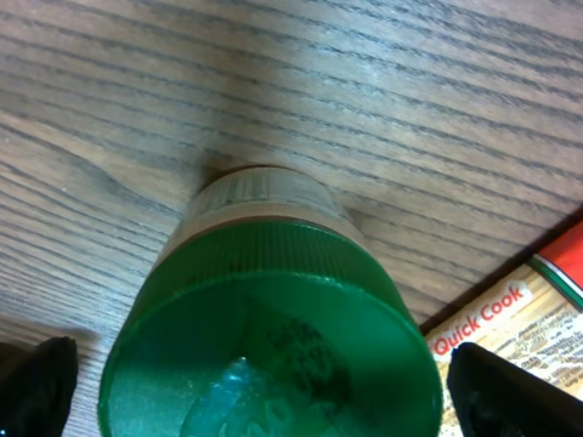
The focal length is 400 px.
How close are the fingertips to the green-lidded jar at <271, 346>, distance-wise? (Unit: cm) About 2.4 cm.
